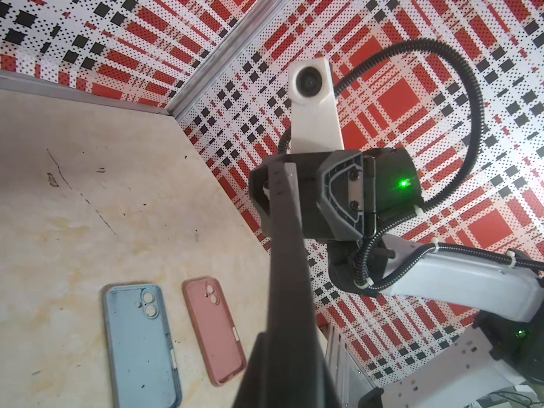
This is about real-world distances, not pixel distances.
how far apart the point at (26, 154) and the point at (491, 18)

Approximately 85.4 centimetres.

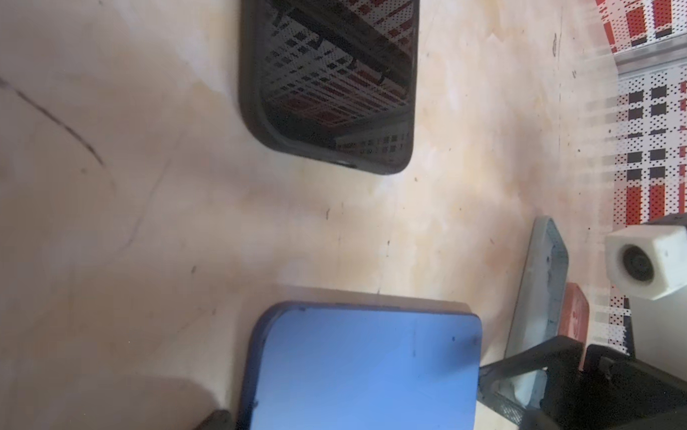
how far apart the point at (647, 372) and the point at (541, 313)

Approximately 11.7 centimetres.

